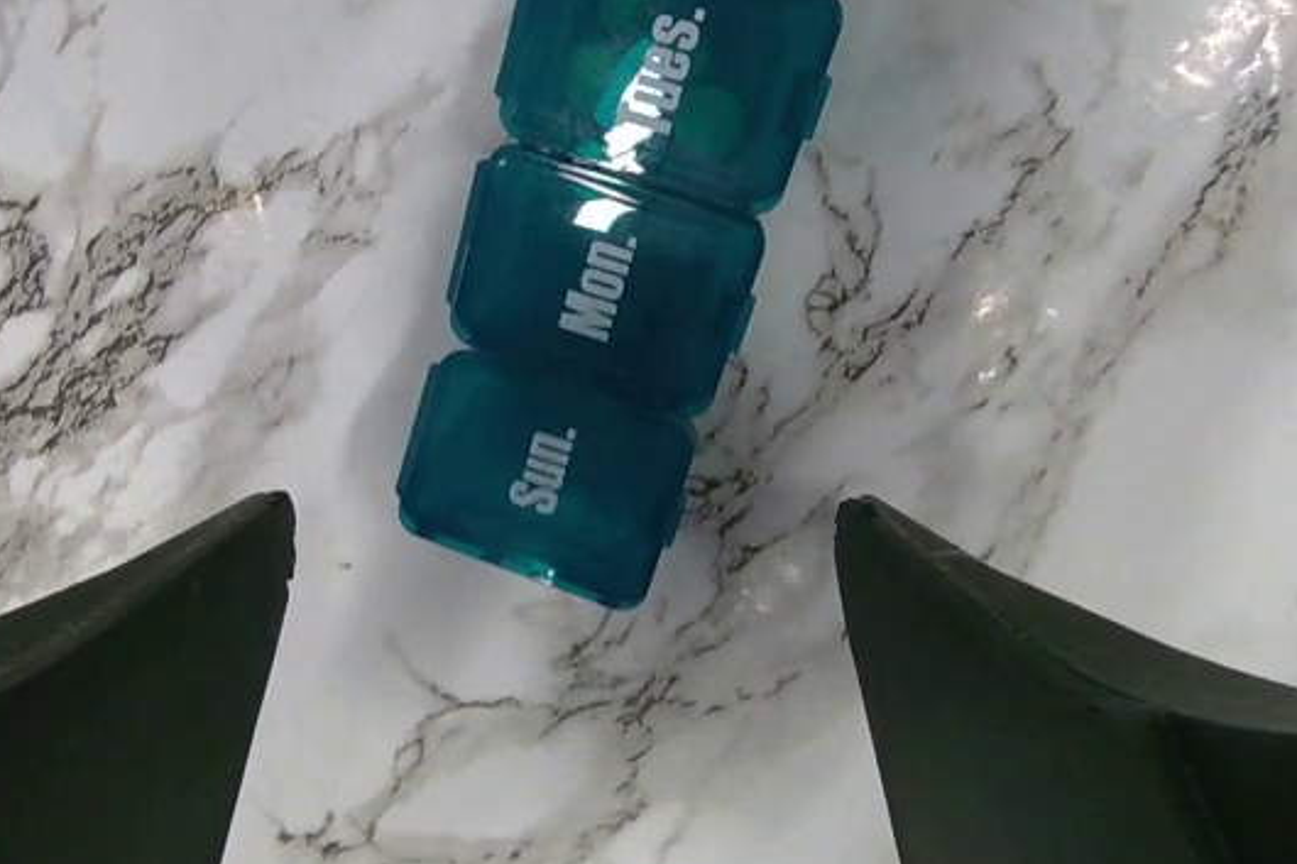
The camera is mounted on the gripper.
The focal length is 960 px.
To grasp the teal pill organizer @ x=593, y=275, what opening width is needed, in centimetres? 2.7
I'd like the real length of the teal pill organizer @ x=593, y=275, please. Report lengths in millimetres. 40
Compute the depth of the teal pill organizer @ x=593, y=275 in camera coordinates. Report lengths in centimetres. 12.7
